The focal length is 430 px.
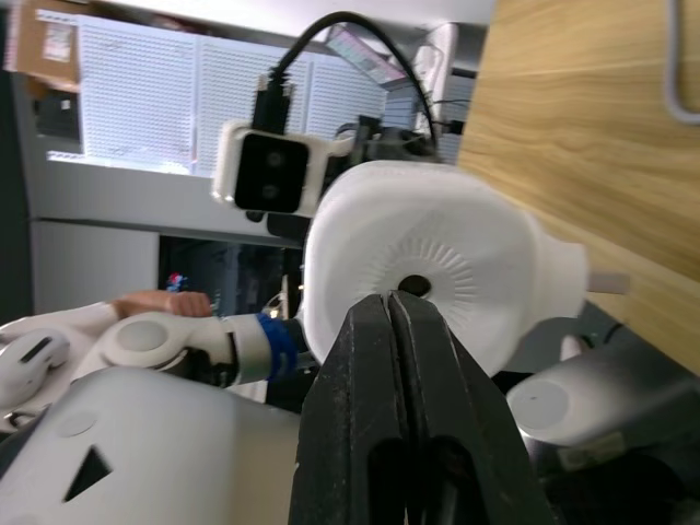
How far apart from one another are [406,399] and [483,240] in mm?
67

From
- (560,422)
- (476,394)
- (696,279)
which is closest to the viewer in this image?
(476,394)

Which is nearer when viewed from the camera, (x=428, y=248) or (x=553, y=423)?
(x=428, y=248)

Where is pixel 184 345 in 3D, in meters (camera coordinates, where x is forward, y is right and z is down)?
(0.352, -0.138, 0.064)

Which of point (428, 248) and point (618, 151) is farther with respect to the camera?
point (618, 151)

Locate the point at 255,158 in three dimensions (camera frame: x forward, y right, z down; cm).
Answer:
(22.0, -5.0, -5.7)

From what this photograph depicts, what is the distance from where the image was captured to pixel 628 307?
1.110ft

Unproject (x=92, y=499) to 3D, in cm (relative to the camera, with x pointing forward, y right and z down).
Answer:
(19.7, -12.1, 10.8)

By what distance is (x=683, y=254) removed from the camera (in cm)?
29.7

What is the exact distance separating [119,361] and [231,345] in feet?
0.305

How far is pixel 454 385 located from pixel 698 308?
30.9cm

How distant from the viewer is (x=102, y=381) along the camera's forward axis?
0.890ft

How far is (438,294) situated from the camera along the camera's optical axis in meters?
0.121

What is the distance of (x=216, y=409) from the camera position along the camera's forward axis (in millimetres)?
270

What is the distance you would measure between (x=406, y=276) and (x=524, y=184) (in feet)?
1.466

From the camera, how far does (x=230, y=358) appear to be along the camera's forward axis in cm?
37.7

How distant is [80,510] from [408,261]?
194mm

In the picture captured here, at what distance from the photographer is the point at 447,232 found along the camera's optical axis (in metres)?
0.117

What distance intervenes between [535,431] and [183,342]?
32.7cm

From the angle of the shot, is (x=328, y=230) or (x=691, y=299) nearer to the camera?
(x=328, y=230)

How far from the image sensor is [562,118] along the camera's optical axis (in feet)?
1.451

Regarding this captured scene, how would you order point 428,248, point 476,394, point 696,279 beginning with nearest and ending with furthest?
point 476,394
point 428,248
point 696,279

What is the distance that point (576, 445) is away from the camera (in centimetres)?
38.1
